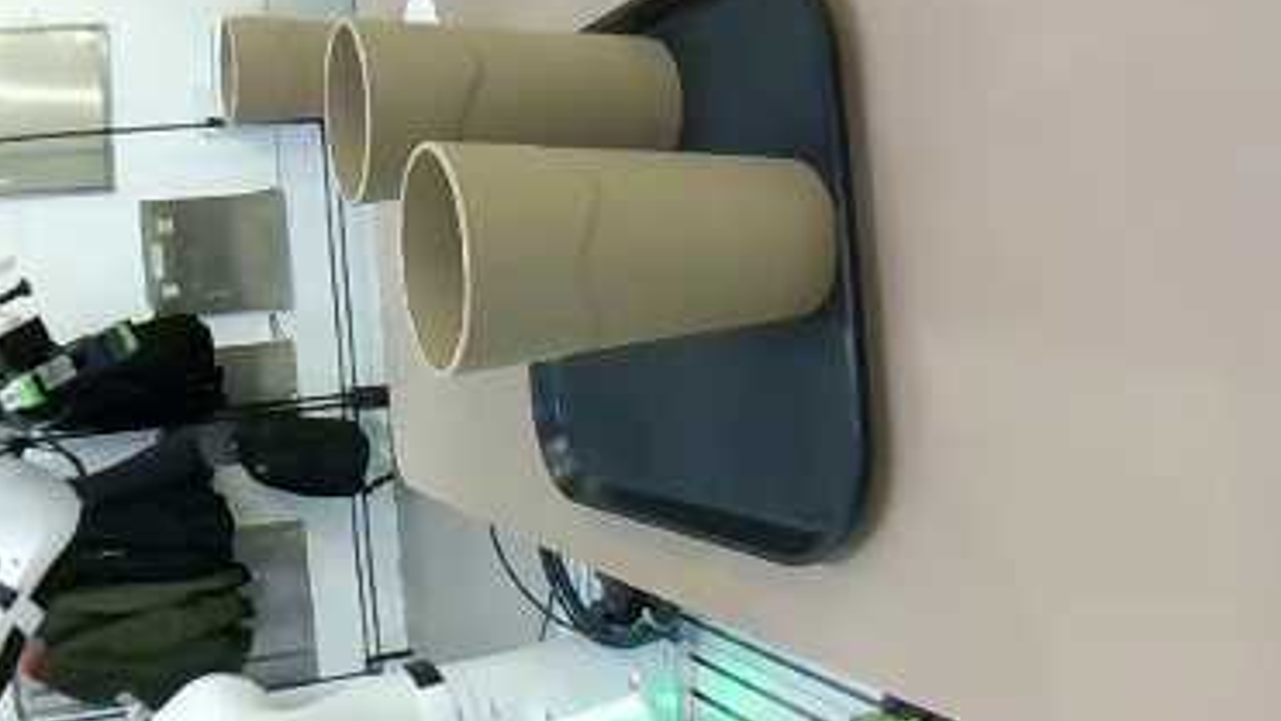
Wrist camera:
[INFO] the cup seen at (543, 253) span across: 7 cm.
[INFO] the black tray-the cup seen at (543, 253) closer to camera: The cup.
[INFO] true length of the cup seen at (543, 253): 17 cm.
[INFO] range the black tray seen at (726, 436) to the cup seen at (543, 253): 20 cm.
